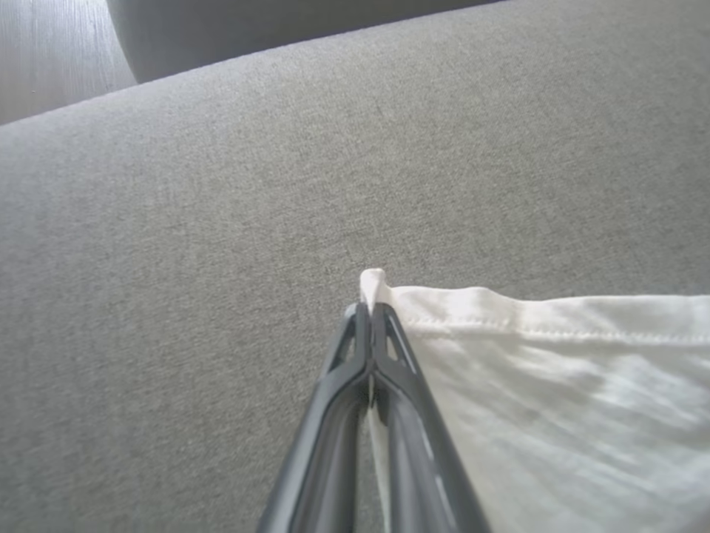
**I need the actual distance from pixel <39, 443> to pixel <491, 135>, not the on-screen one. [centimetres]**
Roughly 20.0 cm.

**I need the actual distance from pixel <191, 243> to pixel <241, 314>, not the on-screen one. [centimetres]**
Roughly 3.6 cm.

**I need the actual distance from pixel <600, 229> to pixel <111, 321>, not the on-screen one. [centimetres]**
Roughly 18.3 cm.

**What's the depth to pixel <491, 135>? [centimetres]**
Its depth is about 15.2 cm.

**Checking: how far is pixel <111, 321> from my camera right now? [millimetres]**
I'd estimate 127 mm.

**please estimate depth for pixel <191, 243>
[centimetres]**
Estimated at 13.7 cm.

